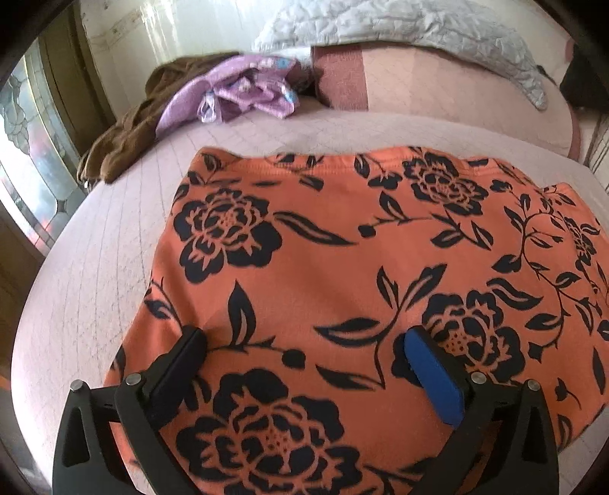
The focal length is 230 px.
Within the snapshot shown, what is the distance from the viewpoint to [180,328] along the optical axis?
0.10m

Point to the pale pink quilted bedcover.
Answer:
(95,289)

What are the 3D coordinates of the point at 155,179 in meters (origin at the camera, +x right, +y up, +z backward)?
(-0.221, 0.123, -0.281)

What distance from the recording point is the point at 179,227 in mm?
141

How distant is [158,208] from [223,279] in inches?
7.10

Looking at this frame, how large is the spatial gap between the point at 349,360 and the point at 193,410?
2.97 inches

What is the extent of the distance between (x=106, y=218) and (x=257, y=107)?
0.976 ft

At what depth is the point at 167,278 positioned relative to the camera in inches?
4.73

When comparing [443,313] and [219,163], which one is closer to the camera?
[443,313]

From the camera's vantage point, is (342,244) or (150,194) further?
(150,194)

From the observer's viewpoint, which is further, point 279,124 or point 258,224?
point 279,124

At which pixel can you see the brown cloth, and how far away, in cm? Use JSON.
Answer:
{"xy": [126, 133], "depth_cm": 33.1}

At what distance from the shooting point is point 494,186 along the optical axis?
0.488 ft

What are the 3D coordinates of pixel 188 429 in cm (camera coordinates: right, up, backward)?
(-5.1, -7.4, -7.4)

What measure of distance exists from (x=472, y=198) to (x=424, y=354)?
0.14 m

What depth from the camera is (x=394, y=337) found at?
3.96 inches

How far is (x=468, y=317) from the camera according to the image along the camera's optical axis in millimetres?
96

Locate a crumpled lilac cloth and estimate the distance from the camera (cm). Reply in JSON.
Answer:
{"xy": [244, 95], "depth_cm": 30.4}

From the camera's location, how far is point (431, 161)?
0.540 ft

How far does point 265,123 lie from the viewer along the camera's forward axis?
327 millimetres
